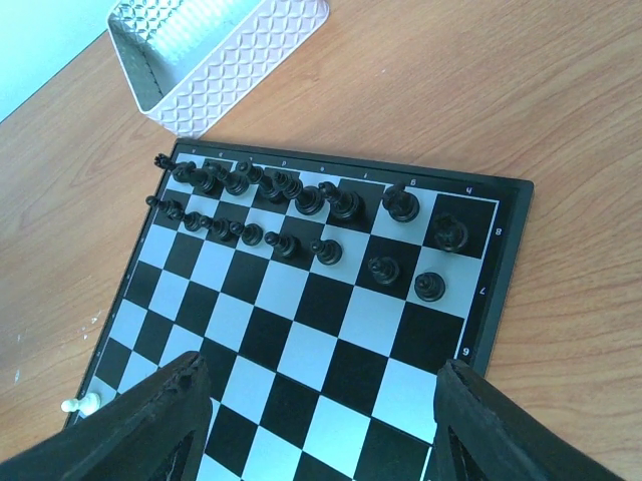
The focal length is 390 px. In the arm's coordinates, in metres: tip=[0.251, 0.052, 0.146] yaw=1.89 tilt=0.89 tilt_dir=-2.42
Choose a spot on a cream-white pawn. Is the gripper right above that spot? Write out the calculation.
Cream-white pawn: pixel (87, 405)
Spot straight below the gripper: (433, 369)
Offset right in the picture: about -0.254 m
Offset up in the picture: about -0.027 m
Picture right, in the arm's axes = (cos(yaw), sin(yaw)) = (cos(1.89), sin(1.89)) = (-0.314, 0.949)
Picture up, in the arm's axes = (-sin(yaw), cos(yaw)) = (-0.949, -0.314)
Move = offset right * picture right + offset up * picture up = -0.254 * (-0.314, 0.949) + (-0.027) * (-0.949, -0.314) = (0.105, -0.233) m
Target = tip + move = (0.251, 0.052) + (0.105, -0.233) = (0.356, -0.181) m
Distance to move = sqrt(0.105^2 + (-0.233)^2) = 0.256 m
Lined up (within 0.02 m)? 0.256 >= 0.02, so no
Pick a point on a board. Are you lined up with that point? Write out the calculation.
Board: pixel (324, 356)
Spot straight below the gripper: (433, 369)
Offset right in the picture: about -0.061 m
Offset up in the picture: about 0.007 m
Picture right, in the arm's axes = (cos(yaw), sin(yaw)) = (cos(1.89), sin(1.89)) = (-0.314, 0.949)
Picture up, in the arm's axes = (-sin(yaw), cos(yaw)) = (-0.949, -0.314)
Move = offset right * picture right + offset up * picture up = -0.061 * (-0.314, 0.949) + 0.007 * (-0.949, -0.314) = (0.013, -0.060) m
Target = tip + move = (0.251, 0.052) + (0.013, -0.060) = (0.264, -0.008) m
Distance to move = sqrt(0.013^2 + (-0.060)^2) = 0.061 m
Lined up (within 0.02 m)? 0.061 >= 0.02, so no
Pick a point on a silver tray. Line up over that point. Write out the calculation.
Silver tray: pixel (193, 55)
Spot straight below the gripper: (433, 369)
Offset right in the picture: about -0.212 m
Offset up in the picture: about 0.300 m
Picture right, in the arm's axes = (cos(yaw), sin(yaw)) = (cos(1.89), sin(1.89)) = (-0.314, 0.949)
Picture up, in the arm's axes = (-sin(yaw), cos(yaw)) = (-0.949, -0.314)
Move = offset right * picture right + offset up * picture up = -0.212 * (-0.314, 0.949) + 0.300 * (-0.949, -0.314) = (-0.218, -0.295) m
Target = tip + move = (0.251, 0.052) + (-0.218, -0.295) = (0.033, -0.243) m
Distance to move = sqrt((-0.218)^2 + (-0.295)^2) = 0.367 m
Lined up before the move (within 0.02 m)? 0.367 >= 0.02, so no
